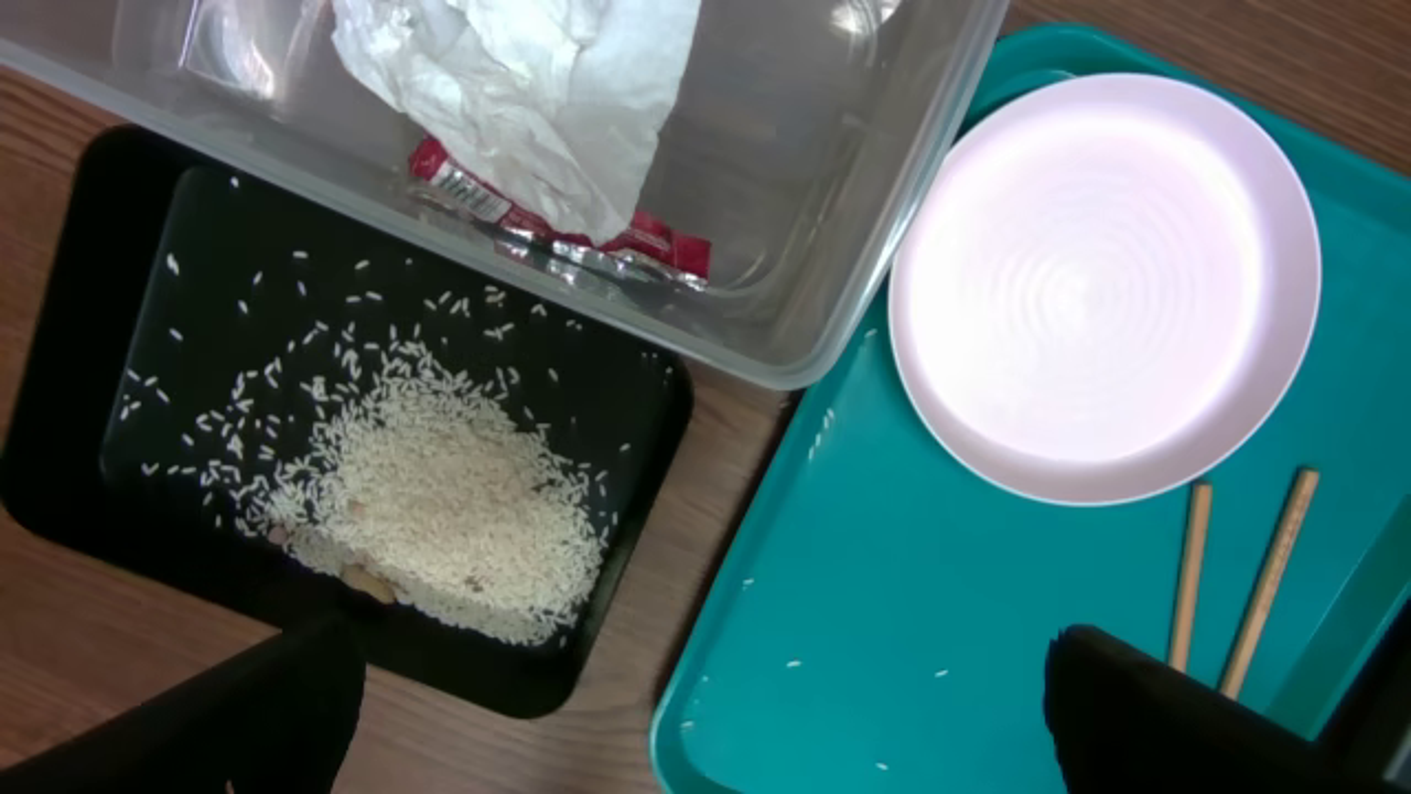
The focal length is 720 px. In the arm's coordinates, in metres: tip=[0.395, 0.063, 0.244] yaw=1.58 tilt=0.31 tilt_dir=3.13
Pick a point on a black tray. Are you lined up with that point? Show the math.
Black tray: at (76, 495)
Where the gripper would land: (701, 395)
Gap right in the image ≈ -0.299 m
Gap up in the image ≈ -0.050 m
Image right, in the arm's axes = (cos(yaw), sin(yaw)) = (cos(1.58), sin(1.58)) = (-0.009, 1.000)
Image up, in the arm's axes = (-sin(yaw), cos(yaw)) = (-1.000, -0.009)
Move = gap right × image right + gap up × image up = -0.299 × (-0.009, 1.000) + (-0.050) × (-1.000, -0.009) = (0.053, -0.299) m
Target = tip + move = (0.395, 0.063) + (0.053, -0.299) = (0.448, -0.236) m
Length of the move = √(0.053² + (-0.299)²) = 0.304 m
Lined up (within 0.02 m)? 0.304 ≥ 0.02, so no
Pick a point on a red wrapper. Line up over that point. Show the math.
Red wrapper: at (649, 245)
Where the gripper would land: (701, 395)
Gap right in the image ≈ -0.021 m
Gap up in the image ≈ 0.067 m
Image right, in the arm's axes = (cos(yaw), sin(yaw)) = (cos(1.58), sin(1.58)) = (-0.009, 1.000)
Image up, in the arm's axes = (-sin(yaw), cos(yaw)) = (-1.000, -0.009)
Move = gap right × image right + gap up × image up = -0.021 × (-0.009, 1.000) + 0.067 × (-1.000, -0.009) = (-0.067, -0.022) m
Target = tip + move = (0.395, 0.063) + (-0.067, -0.022) = (0.328, 0.041) m
Length of the move = √((-0.067)² + (-0.022)²) = 0.071 m
Lined up before moving (within 0.02 m)? 0.071 ≥ 0.02, so no
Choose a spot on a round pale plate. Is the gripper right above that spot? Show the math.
Round pale plate: at (1110, 272)
Where the gripper would land: (701, 395)
Gap right in the image ≈ 0.186 m
Gap up in the image ≈ 0.060 m
Image right, in the arm's axes = (cos(yaw), sin(yaw)) = (cos(1.58), sin(1.58)) = (-0.009, 1.000)
Image up, in the arm's axes = (-sin(yaw), cos(yaw)) = (-1.000, -0.009)
Move = gap right × image right + gap up × image up = 0.186 × (-0.009, 1.000) + 0.060 × (-1.000, -0.009) = (-0.062, 0.185) m
Target = tip + move = (0.395, 0.063) + (-0.062, 0.185) = (0.333, 0.248) m
Length of the move = √((-0.062)² + 0.185²) = 0.195 m
Lined up (within 0.02 m)? 0.195 ≥ 0.02, so no
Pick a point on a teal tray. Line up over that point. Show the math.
Teal tray: at (905, 583)
Where the gripper would land: (701, 395)
Gap right in the image ≈ 0.102 m
Gap up in the image ≈ -0.092 m
Image right, in the arm's axes = (cos(yaw), sin(yaw)) = (cos(1.58), sin(1.58)) = (-0.009, 1.000)
Image up, in the arm's axes = (-sin(yaw), cos(yaw)) = (-1.000, -0.009)
Move = gap right × image right + gap up × image up = 0.102 × (-0.009, 1.000) + (-0.092) × (-1.000, -0.009) = (0.091, 0.103) m
Target = tip + move = (0.395, 0.063) + (0.091, 0.103) = (0.486, 0.166) m
Length of the move = √(0.091² + 0.103²) = 0.137 m
Lined up before moving (within 0.02 m)? 0.137 ≥ 0.02, so no
